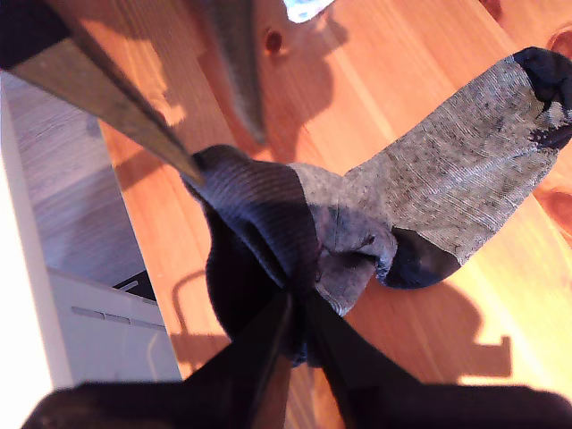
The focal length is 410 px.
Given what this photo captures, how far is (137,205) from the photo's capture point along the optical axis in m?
0.279

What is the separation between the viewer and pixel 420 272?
21.4 centimetres

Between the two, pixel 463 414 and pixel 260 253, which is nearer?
pixel 463 414

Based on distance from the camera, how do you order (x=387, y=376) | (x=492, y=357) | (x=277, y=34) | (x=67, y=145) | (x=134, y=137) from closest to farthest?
(x=387, y=376)
(x=134, y=137)
(x=492, y=357)
(x=277, y=34)
(x=67, y=145)

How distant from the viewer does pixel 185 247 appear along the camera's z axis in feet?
0.863

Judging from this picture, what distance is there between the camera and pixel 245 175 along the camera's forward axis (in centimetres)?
13.4

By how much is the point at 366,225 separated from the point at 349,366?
8.9 centimetres

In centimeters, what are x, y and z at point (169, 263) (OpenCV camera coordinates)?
(-7.9, 3.1, 26.2)

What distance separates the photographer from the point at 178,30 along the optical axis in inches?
12.30

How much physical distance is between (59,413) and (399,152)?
8.92 inches

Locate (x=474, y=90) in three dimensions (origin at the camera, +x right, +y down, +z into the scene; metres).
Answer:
(0.108, -0.073, 0.242)

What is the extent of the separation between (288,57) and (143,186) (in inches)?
5.34

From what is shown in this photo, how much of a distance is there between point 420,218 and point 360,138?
0.216ft

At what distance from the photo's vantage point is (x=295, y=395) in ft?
0.745

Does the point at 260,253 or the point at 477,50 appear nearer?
the point at 260,253

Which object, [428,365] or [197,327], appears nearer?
[428,365]

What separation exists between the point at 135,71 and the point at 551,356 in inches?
12.83

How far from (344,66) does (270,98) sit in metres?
0.055

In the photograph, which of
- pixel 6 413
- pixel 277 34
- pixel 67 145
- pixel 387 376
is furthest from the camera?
pixel 67 145

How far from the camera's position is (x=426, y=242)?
0.222 m

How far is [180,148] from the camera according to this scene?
12.6cm

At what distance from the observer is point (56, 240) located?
1.152m

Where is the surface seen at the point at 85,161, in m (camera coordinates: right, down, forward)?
(-0.612, -0.158, 1.214)
